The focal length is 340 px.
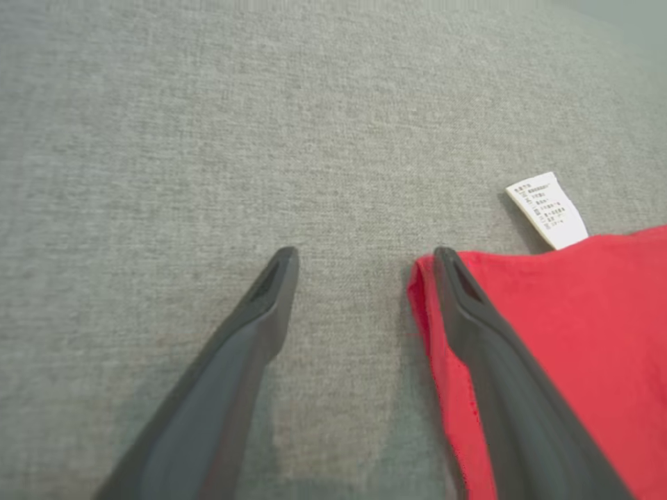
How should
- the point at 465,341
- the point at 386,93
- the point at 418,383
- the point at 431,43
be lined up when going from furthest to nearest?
1. the point at 431,43
2. the point at 386,93
3. the point at 418,383
4. the point at 465,341

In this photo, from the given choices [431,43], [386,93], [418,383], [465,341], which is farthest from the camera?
[431,43]

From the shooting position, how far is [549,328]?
119 mm

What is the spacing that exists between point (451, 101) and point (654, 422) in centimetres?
15.3

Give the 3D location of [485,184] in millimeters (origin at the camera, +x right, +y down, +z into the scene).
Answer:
(64, -28, 137)

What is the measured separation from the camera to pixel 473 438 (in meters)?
0.10

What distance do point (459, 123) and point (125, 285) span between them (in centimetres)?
14.1

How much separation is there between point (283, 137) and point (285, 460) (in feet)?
0.34

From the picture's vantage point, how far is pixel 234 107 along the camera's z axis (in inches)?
4.86

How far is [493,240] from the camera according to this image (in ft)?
0.42

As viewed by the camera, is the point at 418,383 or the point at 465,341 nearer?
the point at 465,341

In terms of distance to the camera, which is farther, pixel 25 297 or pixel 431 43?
pixel 431 43

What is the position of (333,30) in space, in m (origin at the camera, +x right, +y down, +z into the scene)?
(0.000, -0.101, 0.151)

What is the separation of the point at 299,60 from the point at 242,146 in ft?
0.17

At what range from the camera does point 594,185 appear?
15.3 cm

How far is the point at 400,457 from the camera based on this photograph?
9.7 cm

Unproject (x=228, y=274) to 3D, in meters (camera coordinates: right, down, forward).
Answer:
(-0.031, 0.007, 0.104)

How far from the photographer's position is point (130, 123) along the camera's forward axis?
0.11 meters

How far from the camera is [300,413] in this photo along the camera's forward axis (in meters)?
0.10

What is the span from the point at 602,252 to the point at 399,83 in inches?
4.50

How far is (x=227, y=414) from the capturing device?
64 mm

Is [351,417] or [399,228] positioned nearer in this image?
[351,417]

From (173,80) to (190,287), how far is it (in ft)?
0.25
